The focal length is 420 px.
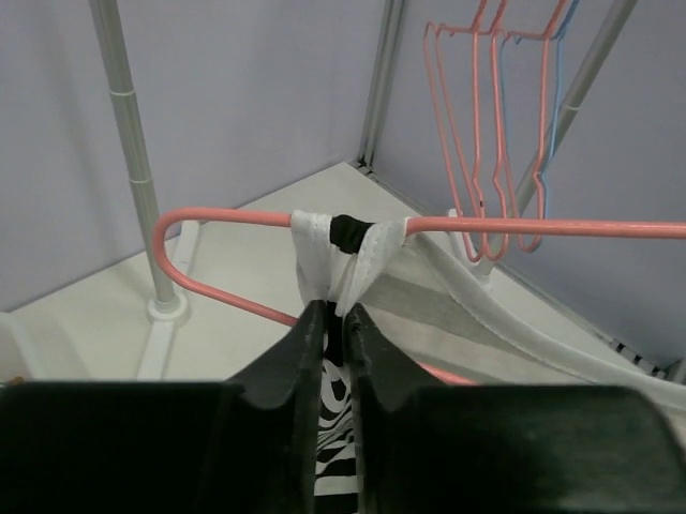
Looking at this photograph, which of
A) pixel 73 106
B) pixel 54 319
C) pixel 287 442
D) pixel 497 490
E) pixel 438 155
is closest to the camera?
pixel 497 490

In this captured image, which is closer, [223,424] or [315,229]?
[223,424]

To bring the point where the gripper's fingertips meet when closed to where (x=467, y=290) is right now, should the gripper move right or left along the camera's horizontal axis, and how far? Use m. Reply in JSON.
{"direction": "right", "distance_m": 0.051}

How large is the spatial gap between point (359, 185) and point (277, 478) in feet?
2.87

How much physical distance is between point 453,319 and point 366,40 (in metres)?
0.75

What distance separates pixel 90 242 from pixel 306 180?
0.43 meters

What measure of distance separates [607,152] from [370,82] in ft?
1.53

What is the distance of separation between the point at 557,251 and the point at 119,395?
0.84 m

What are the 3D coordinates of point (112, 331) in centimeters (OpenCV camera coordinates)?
(-33.6, 10.2, 59.8)

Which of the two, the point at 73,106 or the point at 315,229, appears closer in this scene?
the point at 315,229

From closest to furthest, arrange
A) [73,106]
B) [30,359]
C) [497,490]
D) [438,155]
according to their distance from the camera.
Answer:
[497,490]
[30,359]
[73,106]
[438,155]

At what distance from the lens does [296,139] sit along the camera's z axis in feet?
2.67

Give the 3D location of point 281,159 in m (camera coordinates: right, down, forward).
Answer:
(-0.124, -0.199, 0.817)

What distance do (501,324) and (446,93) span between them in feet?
2.31

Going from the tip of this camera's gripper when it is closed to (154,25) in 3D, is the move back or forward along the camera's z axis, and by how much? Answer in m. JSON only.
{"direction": "forward", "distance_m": 0.358}

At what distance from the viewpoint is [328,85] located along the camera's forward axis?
785 millimetres

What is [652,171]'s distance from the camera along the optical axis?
0.60m

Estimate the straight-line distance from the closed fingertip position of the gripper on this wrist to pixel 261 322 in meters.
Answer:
0.51

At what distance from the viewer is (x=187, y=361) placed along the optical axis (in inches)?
22.90

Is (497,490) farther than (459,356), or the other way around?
(459,356)

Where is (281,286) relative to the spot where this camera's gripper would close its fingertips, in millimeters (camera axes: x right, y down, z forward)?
(-103, 23, 545)

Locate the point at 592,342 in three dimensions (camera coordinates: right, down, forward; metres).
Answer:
(0.416, 0.137, 0.696)

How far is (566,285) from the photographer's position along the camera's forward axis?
0.79m

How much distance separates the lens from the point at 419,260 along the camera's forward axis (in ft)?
0.53

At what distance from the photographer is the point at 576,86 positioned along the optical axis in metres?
0.47

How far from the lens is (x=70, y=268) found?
0.63 metres

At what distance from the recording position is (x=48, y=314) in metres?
0.60
